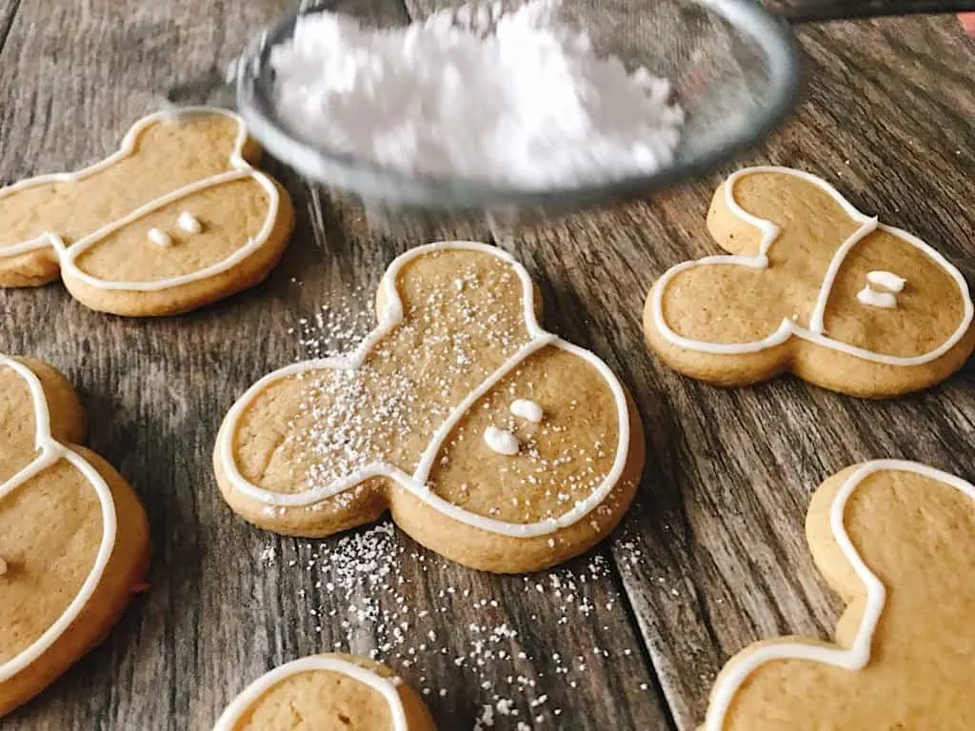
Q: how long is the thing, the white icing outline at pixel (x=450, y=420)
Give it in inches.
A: 3.0 in
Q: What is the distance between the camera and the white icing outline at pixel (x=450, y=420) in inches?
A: 10.6 in
